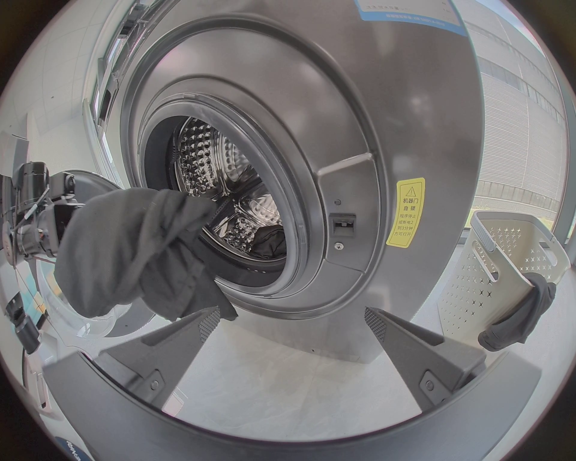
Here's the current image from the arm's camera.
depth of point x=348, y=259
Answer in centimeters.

14.2cm

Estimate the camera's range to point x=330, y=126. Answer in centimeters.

8.6cm

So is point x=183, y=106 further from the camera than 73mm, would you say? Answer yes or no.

yes

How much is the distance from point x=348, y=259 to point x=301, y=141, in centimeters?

11.1cm

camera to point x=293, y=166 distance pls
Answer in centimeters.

11.5cm

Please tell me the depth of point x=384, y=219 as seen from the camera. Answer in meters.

0.102m

